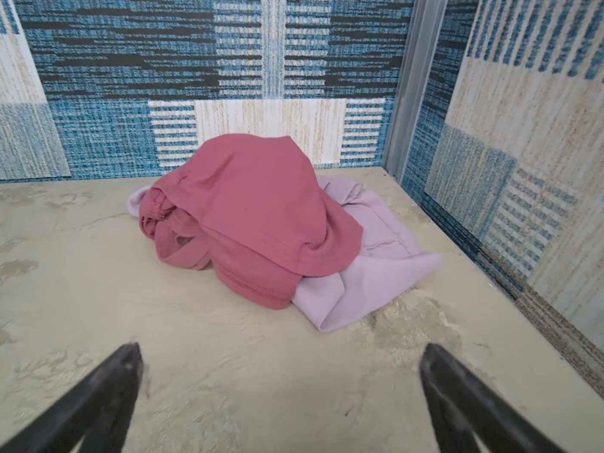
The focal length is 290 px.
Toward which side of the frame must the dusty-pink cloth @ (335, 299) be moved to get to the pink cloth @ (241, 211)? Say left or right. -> left
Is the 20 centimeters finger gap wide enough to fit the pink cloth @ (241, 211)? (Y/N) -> Y.
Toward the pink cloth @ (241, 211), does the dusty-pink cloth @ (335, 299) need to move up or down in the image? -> up
